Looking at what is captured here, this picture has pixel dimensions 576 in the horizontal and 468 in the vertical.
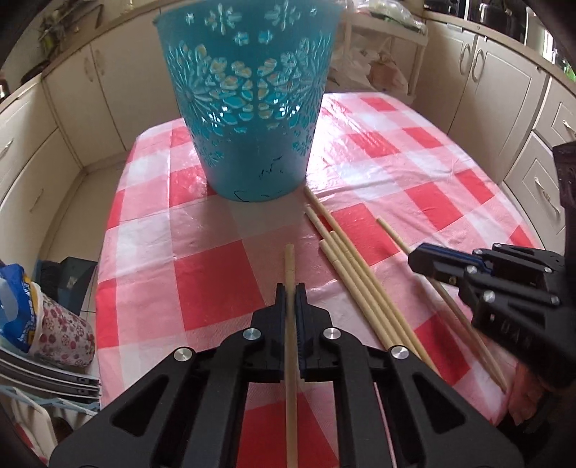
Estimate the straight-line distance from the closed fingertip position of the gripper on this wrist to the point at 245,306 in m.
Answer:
0.03

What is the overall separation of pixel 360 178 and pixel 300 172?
0.216 feet

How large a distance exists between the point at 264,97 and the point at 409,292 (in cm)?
16.1

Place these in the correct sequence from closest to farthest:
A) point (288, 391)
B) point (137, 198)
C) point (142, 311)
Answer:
point (288, 391), point (142, 311), point (137, 198)

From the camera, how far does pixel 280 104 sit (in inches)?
4.63

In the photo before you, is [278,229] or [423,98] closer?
[278,229]

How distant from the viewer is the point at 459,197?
0.660 ft

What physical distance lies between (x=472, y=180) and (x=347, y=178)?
0.20 m

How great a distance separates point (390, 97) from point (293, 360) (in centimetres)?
48.6

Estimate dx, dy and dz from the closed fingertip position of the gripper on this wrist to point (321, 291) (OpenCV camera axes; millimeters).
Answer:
(23, 3, 11)

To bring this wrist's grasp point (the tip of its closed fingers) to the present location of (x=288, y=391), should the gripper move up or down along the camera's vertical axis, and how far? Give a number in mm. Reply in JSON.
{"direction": "down", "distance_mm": 53}

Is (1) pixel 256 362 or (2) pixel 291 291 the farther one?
(2) pixel 291 291

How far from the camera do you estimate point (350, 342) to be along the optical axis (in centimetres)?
7.3

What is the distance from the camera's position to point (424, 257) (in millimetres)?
127

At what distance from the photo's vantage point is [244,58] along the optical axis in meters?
0.09

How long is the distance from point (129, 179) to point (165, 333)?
0.19 metres

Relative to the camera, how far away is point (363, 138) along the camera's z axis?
25.7 centimetres

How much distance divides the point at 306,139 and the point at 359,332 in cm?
14.2

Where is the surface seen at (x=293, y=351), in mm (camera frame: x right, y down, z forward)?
(4, 67, 114)

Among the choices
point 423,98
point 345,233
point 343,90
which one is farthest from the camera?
point 423,98

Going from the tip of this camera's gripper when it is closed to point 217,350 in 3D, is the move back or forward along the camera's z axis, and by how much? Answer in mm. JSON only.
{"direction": "back", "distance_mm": 61}

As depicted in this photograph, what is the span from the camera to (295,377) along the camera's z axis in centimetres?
10.6

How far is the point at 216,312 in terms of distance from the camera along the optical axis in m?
0.13

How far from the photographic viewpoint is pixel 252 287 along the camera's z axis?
143 millimetres

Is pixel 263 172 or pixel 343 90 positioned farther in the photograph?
pixel 343 90

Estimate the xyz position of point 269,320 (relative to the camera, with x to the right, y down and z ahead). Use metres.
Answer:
(-0.007, 0.038, 0.092)

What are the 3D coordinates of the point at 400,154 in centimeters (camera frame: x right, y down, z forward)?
(14.3, -10.1, 24.1)
